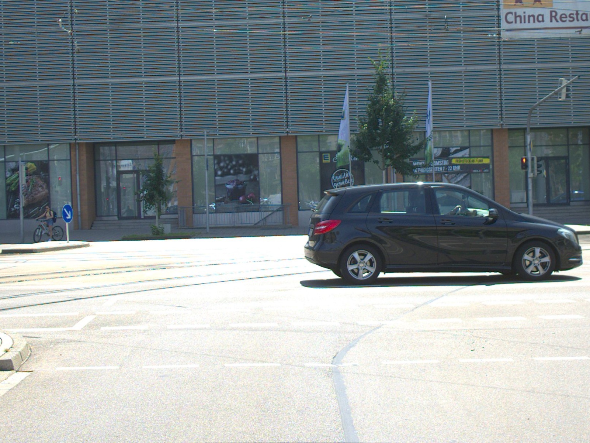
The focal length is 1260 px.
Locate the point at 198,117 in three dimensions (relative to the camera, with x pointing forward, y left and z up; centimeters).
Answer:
(6373, 489, 520)

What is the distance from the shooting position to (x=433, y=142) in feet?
183

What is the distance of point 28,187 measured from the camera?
64.7 metres

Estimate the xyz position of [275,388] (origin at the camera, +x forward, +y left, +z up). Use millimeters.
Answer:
(9815, 151, -1288)

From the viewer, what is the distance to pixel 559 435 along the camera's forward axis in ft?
25.8

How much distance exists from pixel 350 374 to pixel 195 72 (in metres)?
54.1

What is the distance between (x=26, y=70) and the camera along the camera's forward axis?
63927 mm

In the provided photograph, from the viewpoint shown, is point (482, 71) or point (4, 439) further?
point (482, 71)

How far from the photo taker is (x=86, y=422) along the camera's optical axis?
333 inches

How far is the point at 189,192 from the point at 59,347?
52169 millimetres

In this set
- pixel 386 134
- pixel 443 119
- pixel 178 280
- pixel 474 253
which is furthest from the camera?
pixel 443 119

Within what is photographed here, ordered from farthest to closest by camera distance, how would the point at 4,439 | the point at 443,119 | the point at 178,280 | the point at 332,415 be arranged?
1. the point at 443,119
2. the point at 178,280
3. the point at 332,415
4. the point at 4,439

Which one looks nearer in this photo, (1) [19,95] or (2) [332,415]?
(2) [332,415]

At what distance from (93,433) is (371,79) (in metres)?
56.3

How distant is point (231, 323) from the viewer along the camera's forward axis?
14500mm

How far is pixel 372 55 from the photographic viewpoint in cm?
6330

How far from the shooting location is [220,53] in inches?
2504

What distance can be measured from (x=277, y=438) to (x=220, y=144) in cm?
5682

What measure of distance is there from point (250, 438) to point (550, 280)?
1300 centimetres

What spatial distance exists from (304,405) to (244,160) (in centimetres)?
5546

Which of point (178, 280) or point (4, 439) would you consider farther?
point (178, 280)

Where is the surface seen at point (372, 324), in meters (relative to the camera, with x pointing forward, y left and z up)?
(14.06, -0.86, -1.14)

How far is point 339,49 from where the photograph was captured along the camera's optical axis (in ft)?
208
